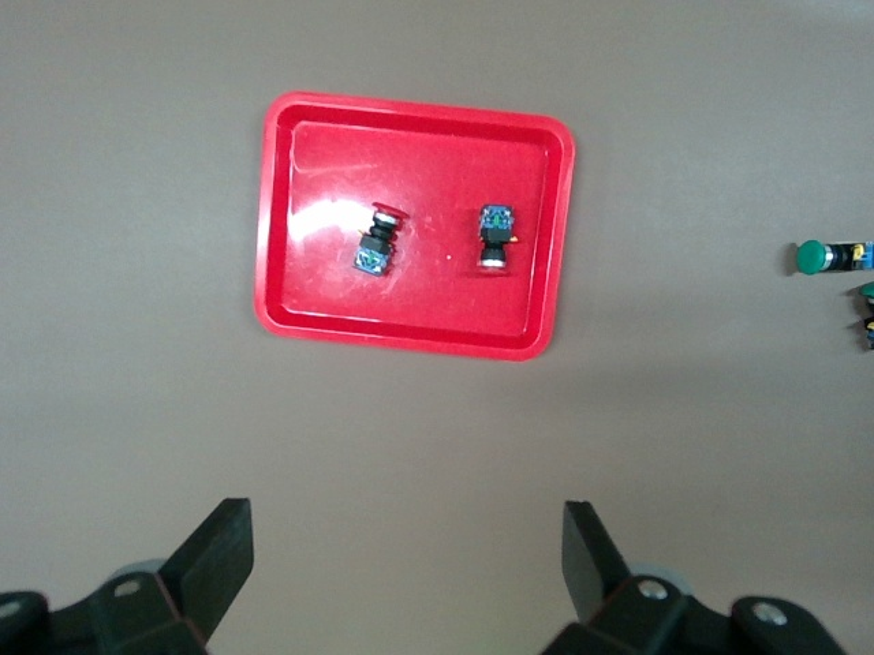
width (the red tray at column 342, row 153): 33.4 centimeters
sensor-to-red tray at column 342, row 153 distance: 59.2 centimeters
